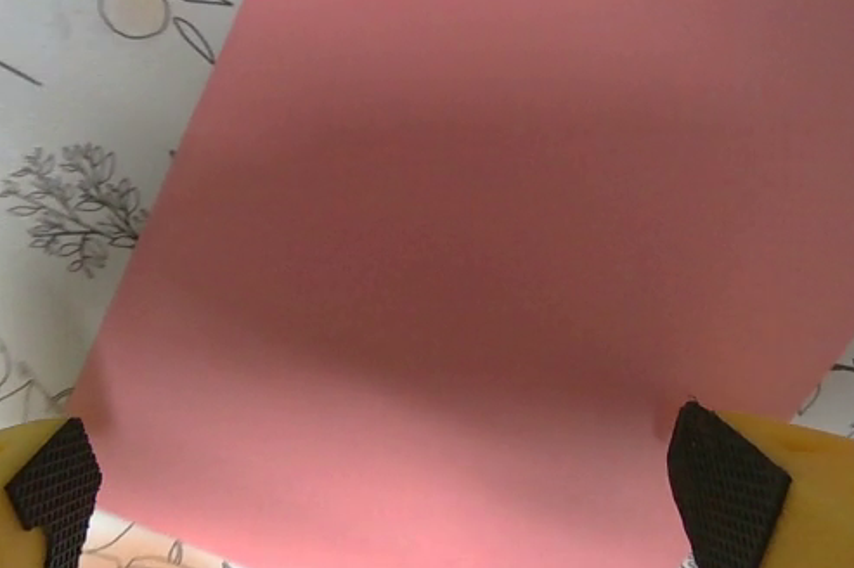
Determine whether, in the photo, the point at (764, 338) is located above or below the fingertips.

Above

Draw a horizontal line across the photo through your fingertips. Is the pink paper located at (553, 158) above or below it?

Above

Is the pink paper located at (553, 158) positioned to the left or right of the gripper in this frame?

Right

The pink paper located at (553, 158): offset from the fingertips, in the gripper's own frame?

2.3 cm to the right, then 3.6 cm up, then 1.5 cm forward

